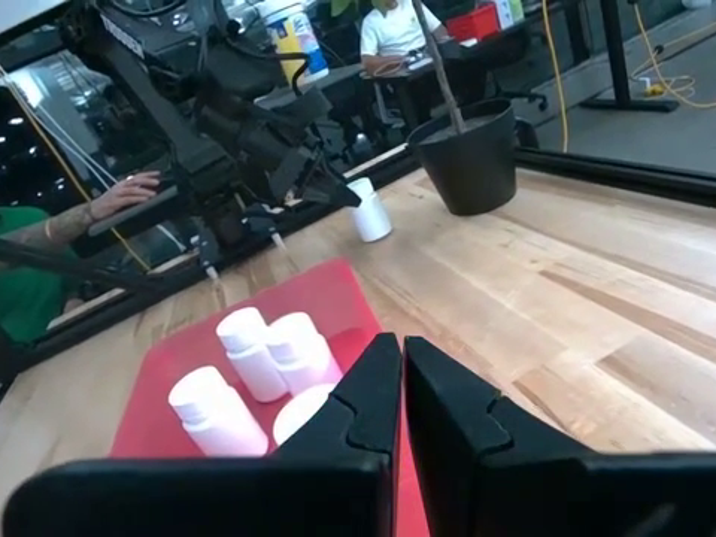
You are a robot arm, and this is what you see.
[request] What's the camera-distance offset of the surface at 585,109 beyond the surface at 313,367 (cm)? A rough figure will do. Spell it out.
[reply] three hundred thirty centimetres
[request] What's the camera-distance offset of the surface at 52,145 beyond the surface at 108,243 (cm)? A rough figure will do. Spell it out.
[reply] two hundred fourteen centimetres
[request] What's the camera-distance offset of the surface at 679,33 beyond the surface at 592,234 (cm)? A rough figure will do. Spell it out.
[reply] three hundred thirty-nine centimetres
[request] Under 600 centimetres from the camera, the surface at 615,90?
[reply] yes
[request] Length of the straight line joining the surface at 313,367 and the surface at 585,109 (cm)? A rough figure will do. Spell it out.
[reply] three hundred ninety-five centimetres
